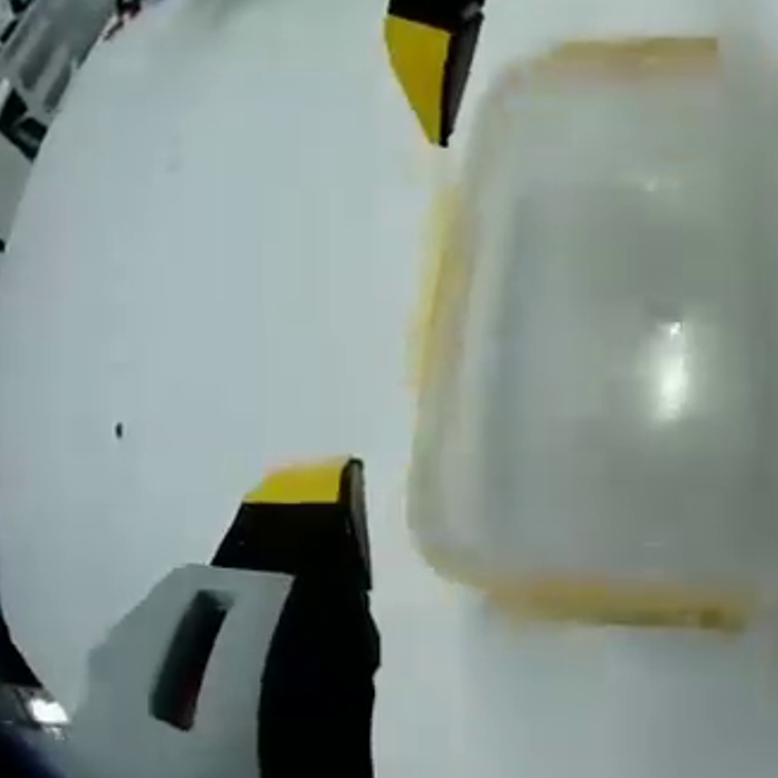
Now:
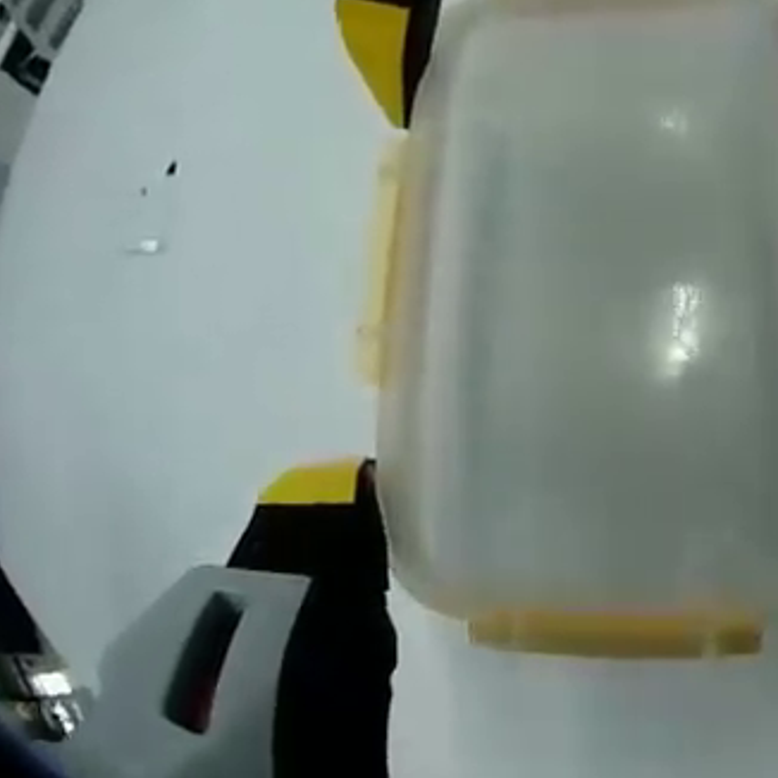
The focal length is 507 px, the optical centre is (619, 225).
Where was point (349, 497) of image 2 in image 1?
on the gripper
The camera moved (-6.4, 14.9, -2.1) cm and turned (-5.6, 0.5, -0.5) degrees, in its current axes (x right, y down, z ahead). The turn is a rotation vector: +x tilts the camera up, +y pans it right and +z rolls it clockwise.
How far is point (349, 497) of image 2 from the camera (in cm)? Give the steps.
Match in image 1: it moves with the camera, so can't triangulate
Depth by eye ≈ 7.7 cm
